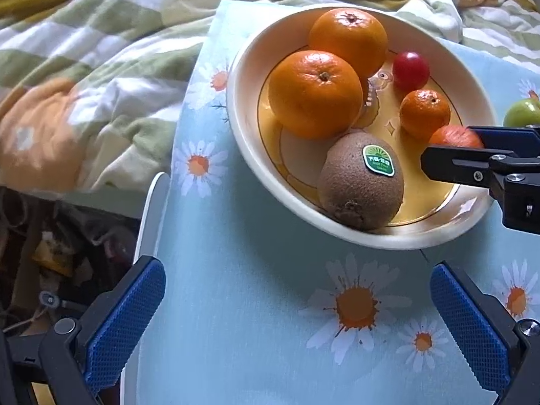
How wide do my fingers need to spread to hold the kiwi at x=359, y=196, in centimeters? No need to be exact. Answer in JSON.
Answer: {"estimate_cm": 5}
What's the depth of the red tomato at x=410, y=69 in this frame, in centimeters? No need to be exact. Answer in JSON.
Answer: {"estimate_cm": 22}
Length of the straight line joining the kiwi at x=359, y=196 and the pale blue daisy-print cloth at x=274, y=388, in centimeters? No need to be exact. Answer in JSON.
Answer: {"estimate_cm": 12}
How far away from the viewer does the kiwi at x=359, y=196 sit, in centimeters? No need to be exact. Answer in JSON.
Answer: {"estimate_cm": 15}
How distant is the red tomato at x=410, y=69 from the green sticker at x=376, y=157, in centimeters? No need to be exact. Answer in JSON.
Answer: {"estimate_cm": 10}
